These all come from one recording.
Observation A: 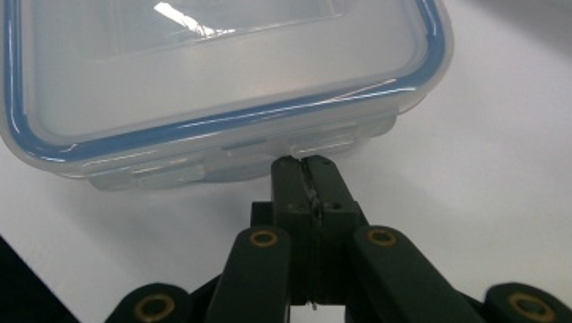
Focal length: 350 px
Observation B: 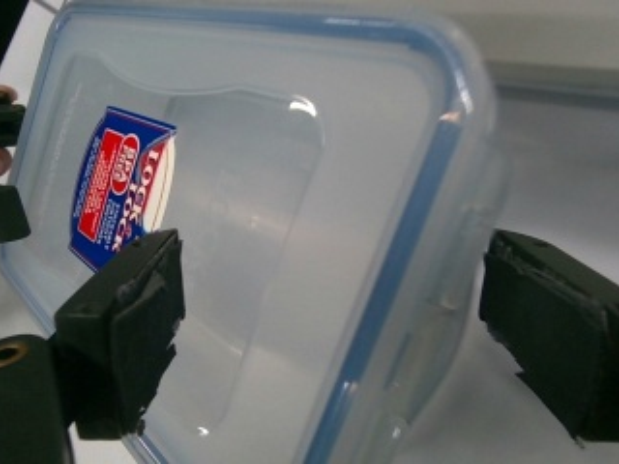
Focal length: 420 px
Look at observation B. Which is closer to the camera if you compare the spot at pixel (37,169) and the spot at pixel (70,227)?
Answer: The spot at pixel (70,227).
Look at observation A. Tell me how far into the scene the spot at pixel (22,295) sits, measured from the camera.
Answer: The spot at pixel (22,295) sits about 13.9cm away.
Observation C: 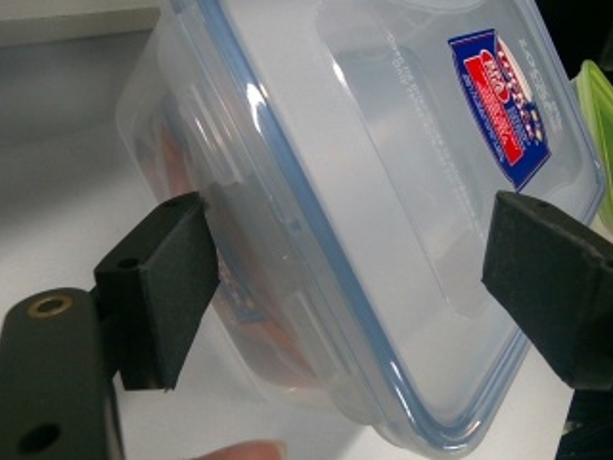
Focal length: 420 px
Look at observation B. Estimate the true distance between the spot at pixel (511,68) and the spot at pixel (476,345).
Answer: ~9.1cm
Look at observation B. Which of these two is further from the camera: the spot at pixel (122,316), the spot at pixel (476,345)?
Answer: The spot at pixel (476,345), by depth.
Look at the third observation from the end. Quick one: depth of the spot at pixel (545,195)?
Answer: The depth is 15.6cm.
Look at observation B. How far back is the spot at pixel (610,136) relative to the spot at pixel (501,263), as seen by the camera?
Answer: It's 4.2cm deeper.
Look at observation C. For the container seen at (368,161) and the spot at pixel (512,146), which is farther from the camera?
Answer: The more distant is the spot at pixel (512,146).
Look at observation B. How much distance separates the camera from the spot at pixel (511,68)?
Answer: Roughly 13.9cm.
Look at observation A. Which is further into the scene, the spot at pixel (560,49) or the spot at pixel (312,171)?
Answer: The spot at pixel (560,49) is deeper.
